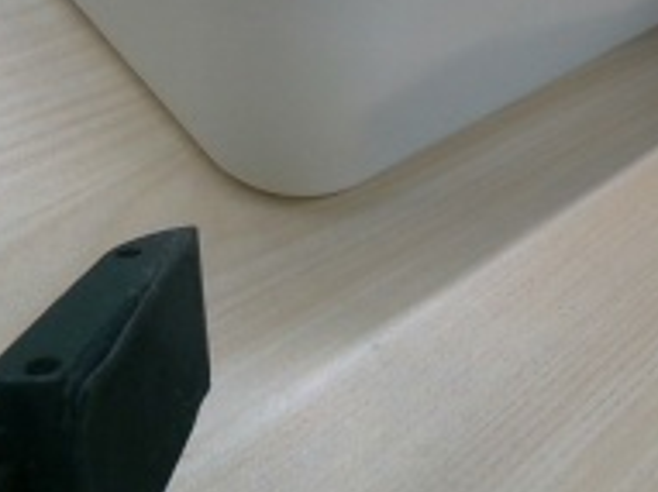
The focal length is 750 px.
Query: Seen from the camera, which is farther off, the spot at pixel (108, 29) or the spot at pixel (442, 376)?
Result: The spot at pixel (108, 29).
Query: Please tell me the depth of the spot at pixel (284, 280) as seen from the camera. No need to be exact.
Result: That's 0.20 m.
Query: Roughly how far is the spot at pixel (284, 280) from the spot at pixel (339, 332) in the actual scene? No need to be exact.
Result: My estimate is 0.02 m.
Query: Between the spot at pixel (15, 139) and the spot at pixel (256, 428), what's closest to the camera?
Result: The spot at pixel (256, 428), I think.
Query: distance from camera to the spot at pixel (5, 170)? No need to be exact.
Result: Looks like 0.22 m.
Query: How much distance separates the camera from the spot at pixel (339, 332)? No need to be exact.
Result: Around 0.20 m.
